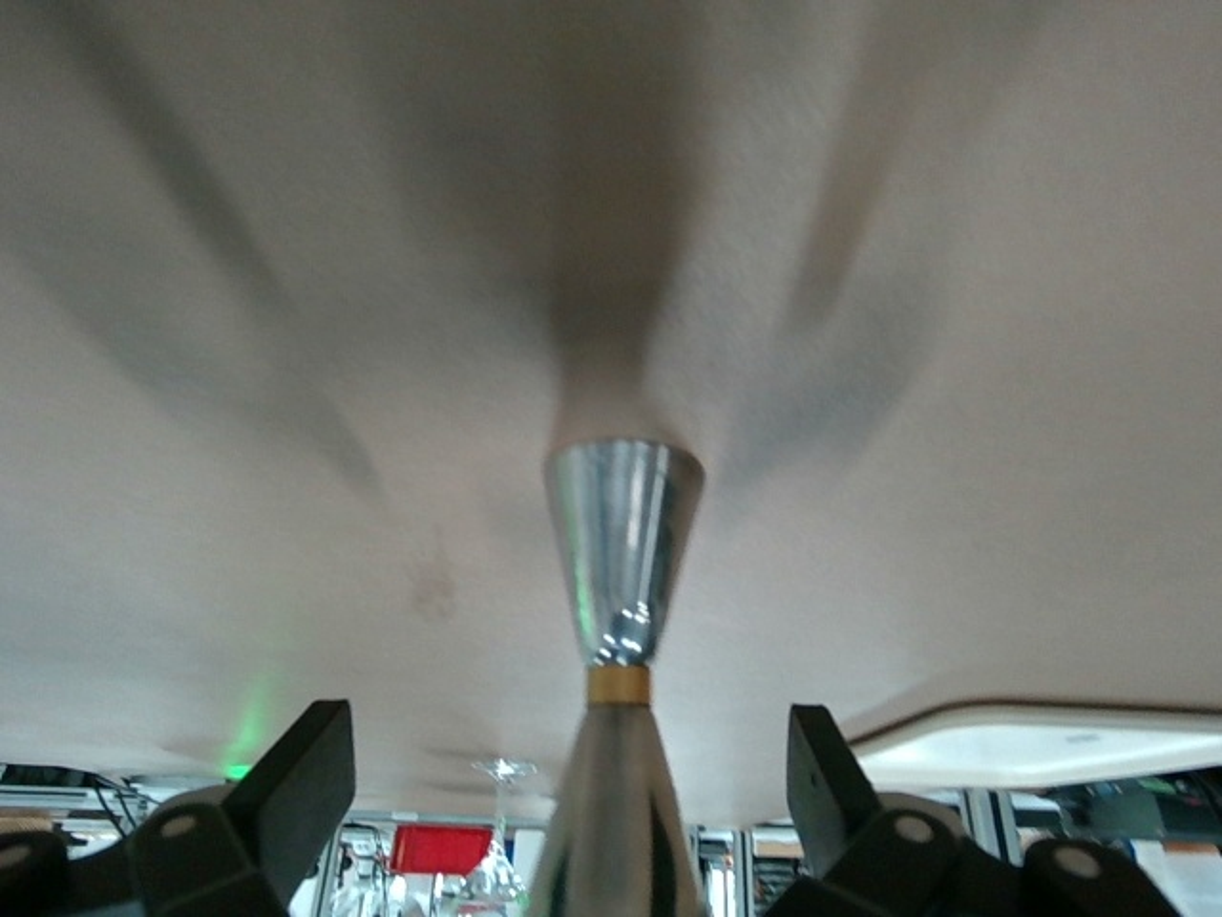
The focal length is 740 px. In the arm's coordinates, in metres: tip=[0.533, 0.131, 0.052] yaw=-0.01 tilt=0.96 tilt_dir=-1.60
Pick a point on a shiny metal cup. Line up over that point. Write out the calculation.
Shiny metal cup: at (621, 495)
Where the gripper would land: (575, 629)
Error right in the picture ≈ 0.011 m
Error up in the picture ≈ 0.023 m
Picture right, in the arm's axes = (cos(yaw), sin(yaw)) = (cos(-0.01), sin(-0.01)) = (1.000, -0.010)
Picture up, in the arm's axes = (-sin(yaw), cos(yaw)) = (0.010, 1.000)
Move = error right × picture right + error up × picture up = 0.011 × (1.000, -0.010) + 0.023 × (0.010, 1.000) = (0.011, 0.023) m
Target = tip + move = (0.533, 0.131) + (0.011, 0.023) = (0.544, 0.154) m
Distance to move = √(0.011² + 0.023²) = 0.025 m
Lined up already (within 0.02 m)? 0.025 ≥ 0.02, so no
